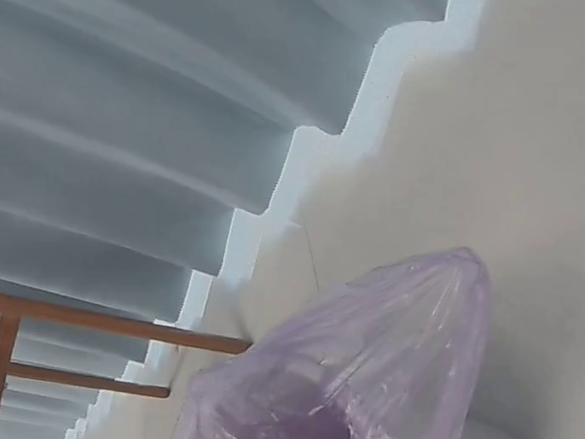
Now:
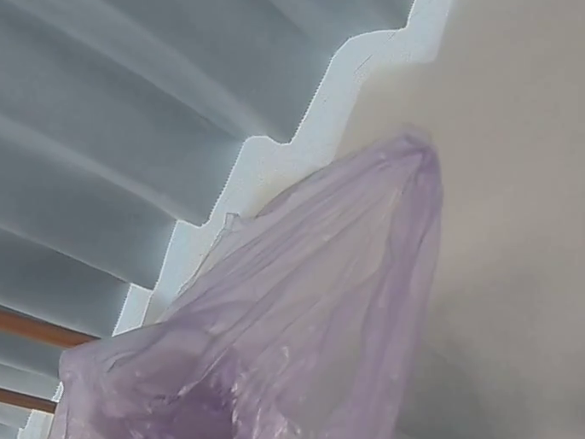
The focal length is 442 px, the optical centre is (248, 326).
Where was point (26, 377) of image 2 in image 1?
[96, 360]
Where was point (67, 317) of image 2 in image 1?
[137, 305]
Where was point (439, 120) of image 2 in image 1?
[481, 120]
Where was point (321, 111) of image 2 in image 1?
[367, 102]
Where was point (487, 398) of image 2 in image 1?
[526, 380]
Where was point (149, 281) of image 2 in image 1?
[212, 268]
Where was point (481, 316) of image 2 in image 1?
[521, 308]
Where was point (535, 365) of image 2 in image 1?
[567, 354]
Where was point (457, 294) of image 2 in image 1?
[500, 287]
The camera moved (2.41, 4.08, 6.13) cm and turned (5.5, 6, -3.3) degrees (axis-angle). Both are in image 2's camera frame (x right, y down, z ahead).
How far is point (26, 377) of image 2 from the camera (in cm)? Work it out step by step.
In image 1: (96, 360)
Lens distortion: too large to triangulate
Depth ≈ 100.1 cm
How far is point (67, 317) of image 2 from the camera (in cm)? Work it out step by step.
In image 1: (137, 305)
Lens distortion: too large to triangulate
Depth ≈ 87.0 cm
